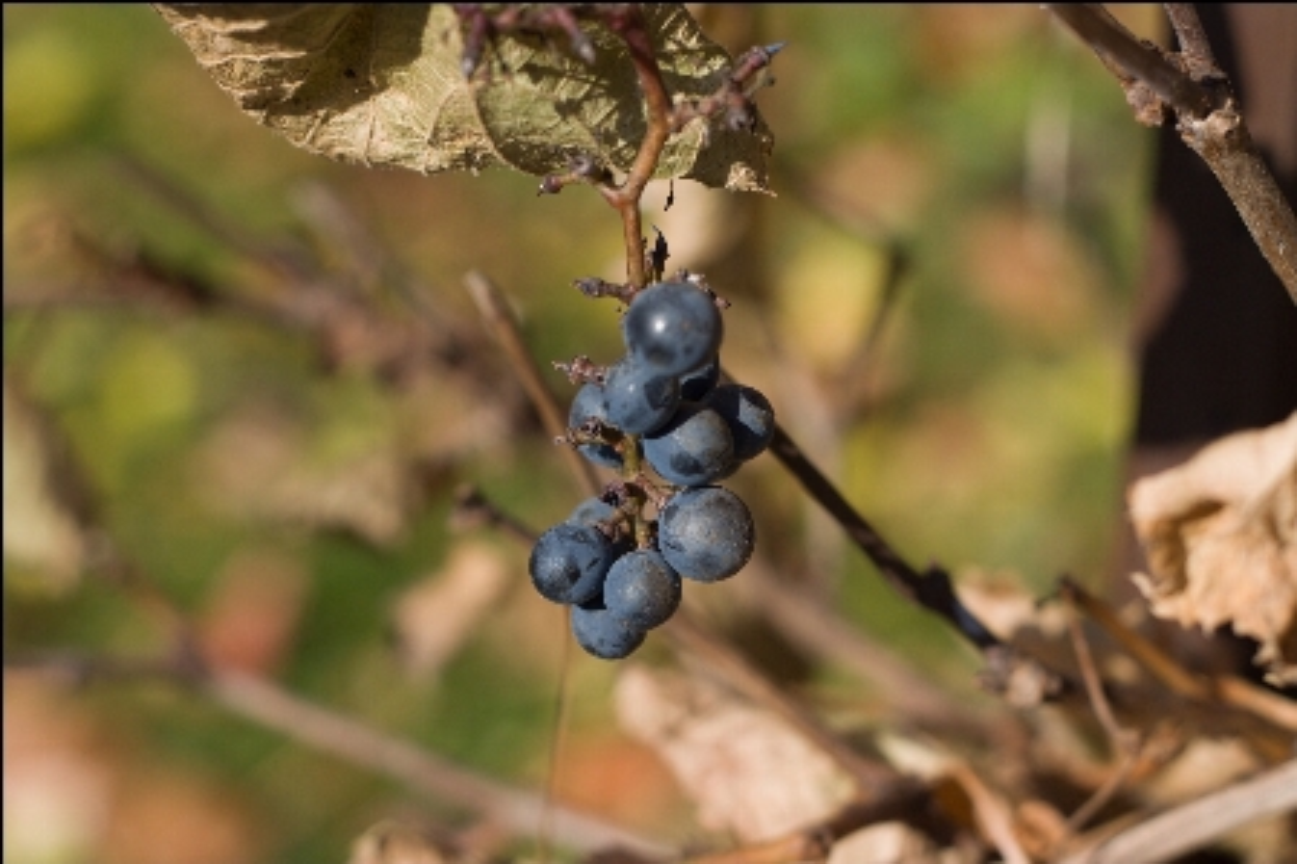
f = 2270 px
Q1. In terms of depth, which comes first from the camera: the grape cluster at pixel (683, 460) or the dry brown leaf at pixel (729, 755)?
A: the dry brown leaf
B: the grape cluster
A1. B

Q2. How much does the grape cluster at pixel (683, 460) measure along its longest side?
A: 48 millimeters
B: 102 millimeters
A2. A

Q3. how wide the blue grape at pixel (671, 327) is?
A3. 12 millimeters

